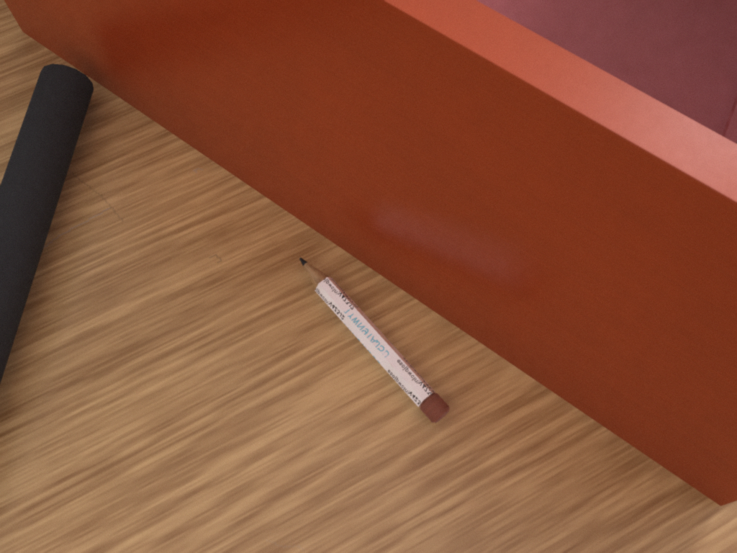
Operator: What is the true 3D distance from the pencil seen at <378, 344> to the point at <385, 390>? [centimeters] Digits only.
Robot: 2.0
Operator: What distance is the pencil seen at <378, 344> from the camera at? [centimeters] Digits only.
Robot: 33.2
Operator: Distance of the point at <385, 390> from camera < 20cm? Return a boolean.
Robot: False
